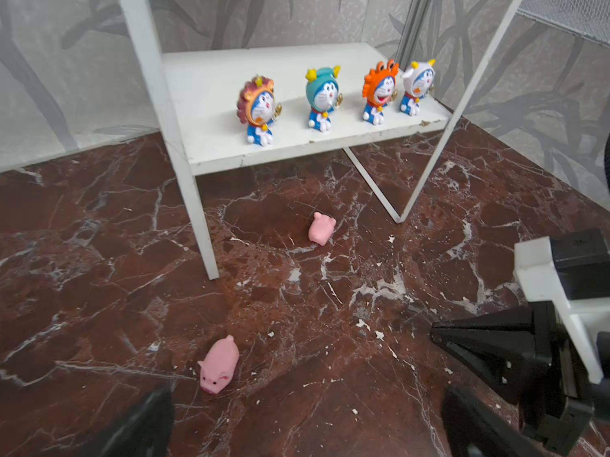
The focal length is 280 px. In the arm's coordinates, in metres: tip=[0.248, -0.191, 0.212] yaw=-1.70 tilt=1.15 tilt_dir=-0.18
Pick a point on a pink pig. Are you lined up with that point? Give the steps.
Pink pig: at (218, 365)
Where the gripper would land if lowered straight down: (282, 452)
Error right in the image: about -0.066 m
Error up in the image: about 0.062 m
Image right, in the arm's axes = (cos(yaw), sin(yaw)) = (cos(-1.70), sin(-1.70)) = (-0.129, -0.992)
Image up, in the arm's axes = (-sin(yaw), cos(yaw)) = (0.992, -0.129)
Move = error right * image right + error up * image up = -0.066 * (-0.129, -0.992) + 0.062 * (0.992, -0.129) = (0.070, 0.057) m
New position = tip + move = (0.248, -0.191) + (0.070, 0.057) = (0.318, -0.134) m
Length of the move = sqrt(0.070^2 + 0.057^2) = 0.090 m
Lined up (within 0.02 m)? 0.090 >= 0.02, so no
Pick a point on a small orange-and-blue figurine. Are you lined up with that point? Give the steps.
Small orange-and-blue figurine: at (378, 92)
Where the gripper would land if lowered straight down: (282, 452)
Error right in the image: about 0.069 m
Error up in the image: about 0.239 m
Image right, in the arm's axes = (cos(yaw), sin(yaw)) = (cos(-1.70), sin(-1.70)) = (-0.129, -0.992)
Image up, in the arm's axes = (-sin(yaw), cos(yaw)) = (0.992, -0.129)
Move = error right * image right + error up * image up = 0.069 * (-0.129, -0.992) + 0.239 * (0.992, -0.129) = (0.228, -0.099) m
New position = tip + move = (0.248, -0.191) + (0.228, -0.099) = (0.476, -0.290) m
Length of the move = sqrt(0.228^2 + (-0.099)^2) = 0.249 m
Lined up (within 0.02 m)? 0.249 >= 0.02, so no
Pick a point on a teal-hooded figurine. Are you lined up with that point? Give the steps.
Teal-hooded figurine: at (324, 95)
Where the gripper would land if lowered straight down: (282, 452)
Error right in the image: about 0.017 m
Error up in the image: about 0.219 m
Image right, in the arm's axes = (cos(yaw), sin(yaw)) = (cos(-1.70), sin(-1.70)) = (-0.129, -0.992)
Image up, in the arm's axes = (-sin(yaw), cos(yaw)) = (0.992, -0.129)
Move = error right * image right + error up * image up = 0.017 * (-0.129, -0.992) + 0.219 * (0.992, -0.129) = (0.215, -0.045) m
New position = tip + move = (0.248, -0.191) + (0.215, -0.045) = (0.463, -0.236) m
Length of the move = sqrt(0.215^2 + (-0.045)^2) = 0.220 m
Lined up (within 0.02 m)? 0.220 >= 0.02, so no
